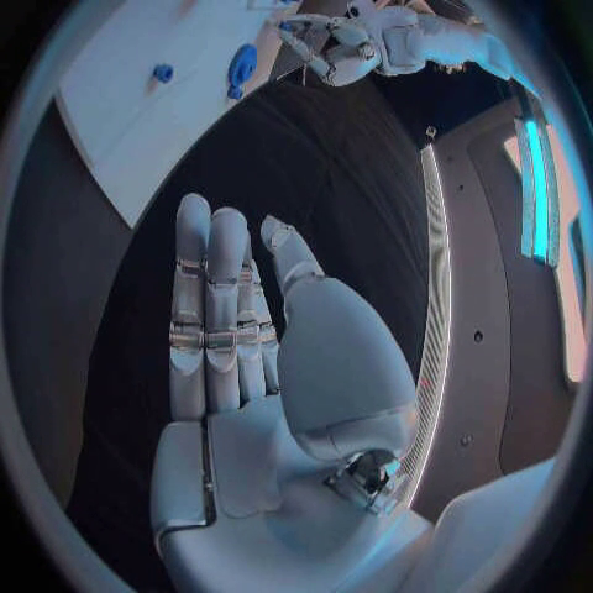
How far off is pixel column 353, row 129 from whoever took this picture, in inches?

36.0 inches.

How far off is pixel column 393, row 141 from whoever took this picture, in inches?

49.6 inches.

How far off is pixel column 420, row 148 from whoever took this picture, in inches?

70.3 inches.

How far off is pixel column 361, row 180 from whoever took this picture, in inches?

35.4 inches.

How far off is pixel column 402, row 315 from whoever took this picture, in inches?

42.2 inches.

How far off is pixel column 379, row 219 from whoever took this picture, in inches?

38.6 inches.

